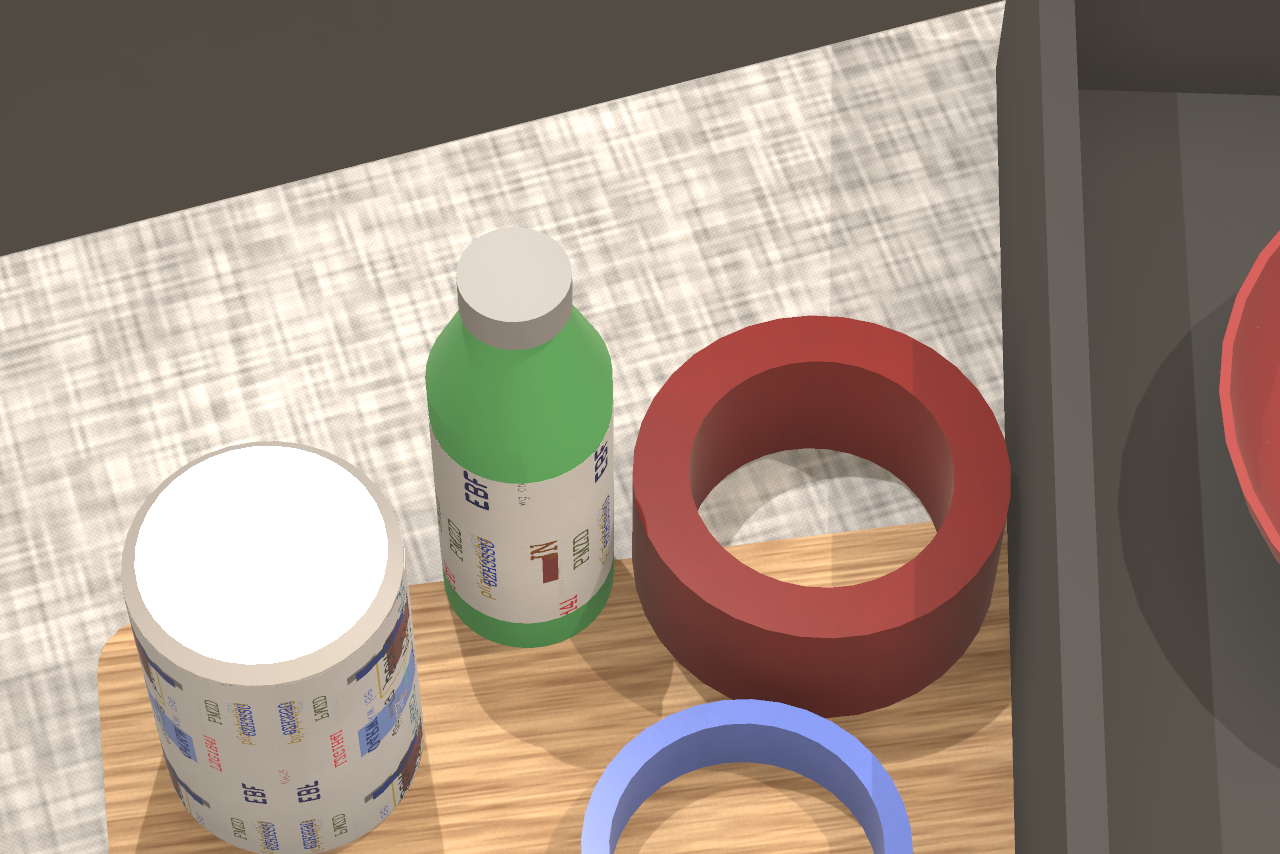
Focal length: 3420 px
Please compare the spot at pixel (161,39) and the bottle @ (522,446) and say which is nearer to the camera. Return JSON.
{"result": "bottle @ (522,446)"}
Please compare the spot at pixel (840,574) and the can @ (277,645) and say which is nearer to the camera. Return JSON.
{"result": "can @ (277,645)"}
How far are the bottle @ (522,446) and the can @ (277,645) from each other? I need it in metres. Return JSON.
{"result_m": 0.086}
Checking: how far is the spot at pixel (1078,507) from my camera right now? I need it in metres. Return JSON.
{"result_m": 0.887}
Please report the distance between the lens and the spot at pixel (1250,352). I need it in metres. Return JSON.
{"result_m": 1.000}
